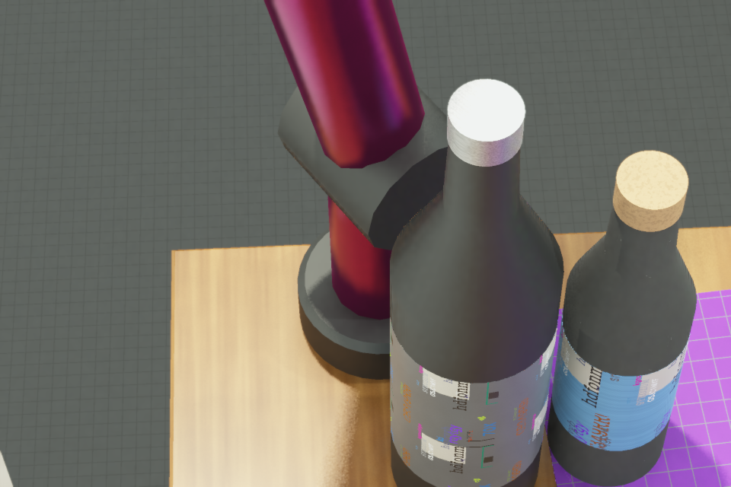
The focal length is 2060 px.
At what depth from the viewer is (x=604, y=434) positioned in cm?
99.7

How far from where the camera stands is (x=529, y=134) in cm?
232.6

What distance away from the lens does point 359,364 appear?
1.065 m

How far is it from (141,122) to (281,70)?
17.4 centimetres

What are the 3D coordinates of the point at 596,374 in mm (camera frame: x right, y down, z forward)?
(107, 61, 954)

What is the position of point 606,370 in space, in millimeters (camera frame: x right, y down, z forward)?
(111, 59, 947)

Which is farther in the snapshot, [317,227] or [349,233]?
[317,227]

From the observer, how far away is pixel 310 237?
2255 millimetres

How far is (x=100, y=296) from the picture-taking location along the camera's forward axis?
7.275 feet

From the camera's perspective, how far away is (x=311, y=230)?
226.0 cm

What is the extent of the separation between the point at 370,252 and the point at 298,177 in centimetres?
129.6

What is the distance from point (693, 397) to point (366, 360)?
0.562 ft

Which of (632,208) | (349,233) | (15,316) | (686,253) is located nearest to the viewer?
(632,208)

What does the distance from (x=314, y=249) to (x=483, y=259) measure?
242 millimetres

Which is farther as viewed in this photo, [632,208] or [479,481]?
[479,481]

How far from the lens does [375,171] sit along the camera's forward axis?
93.5cm

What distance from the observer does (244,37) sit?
240.7cm
